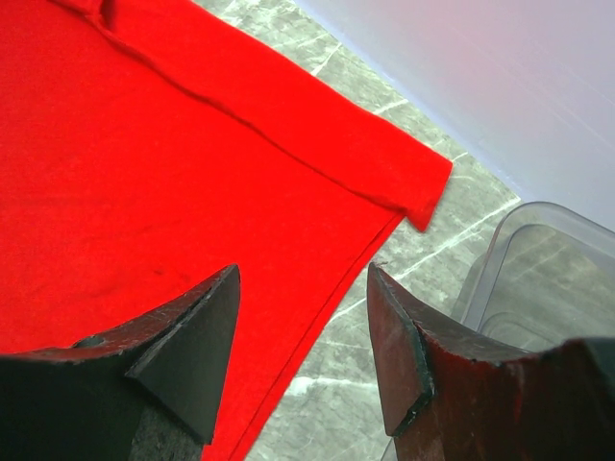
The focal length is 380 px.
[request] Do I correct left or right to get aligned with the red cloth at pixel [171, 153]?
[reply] Left.
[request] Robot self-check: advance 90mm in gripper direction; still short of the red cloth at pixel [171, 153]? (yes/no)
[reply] Yes.
